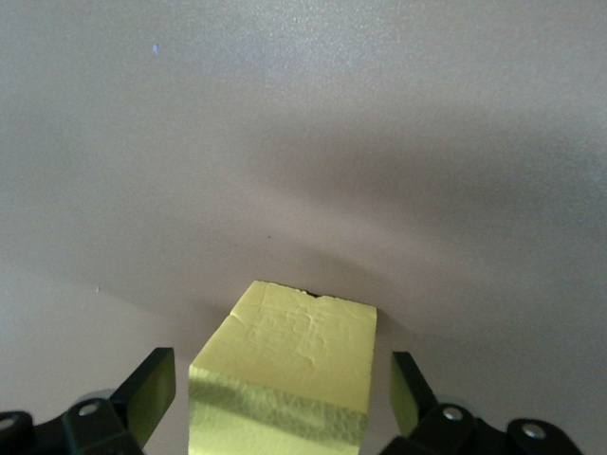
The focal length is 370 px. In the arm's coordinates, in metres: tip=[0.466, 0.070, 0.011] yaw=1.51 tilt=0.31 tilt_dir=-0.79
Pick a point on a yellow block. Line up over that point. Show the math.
Yellow block: at (281, 374)
Going straight down, the gripper lands at: (283, 370)
Offset right in the picture ≈ 0.009 m
Offset up in the picture ≈ 0.028 m
Picture right, in the arm's axes = (cos(yaw), sin(yaw)) = (cos(1.51), sin(1.51)) = (0.061, 0.998)
Picture up, in the arm's axes = (-sin(yaw), cos(yaw)) = (-0.998, 0.061)
Move = offset right × picture right + offset up × picture up = 0.009 × (0.061, 0.998) + 0.028 × (-0.998, 0.061) = (-0.027, 0.011) m
New position = tip + move = (0.466, 0.070) + (-0.027, 0.011) = (0.439, 0.081) m
Distance to move = √((-0.027)² + 0.011²) = 0.029 m
Lined up before the move (within 0.02 m)? 0.029 ≥ 0.02, so no
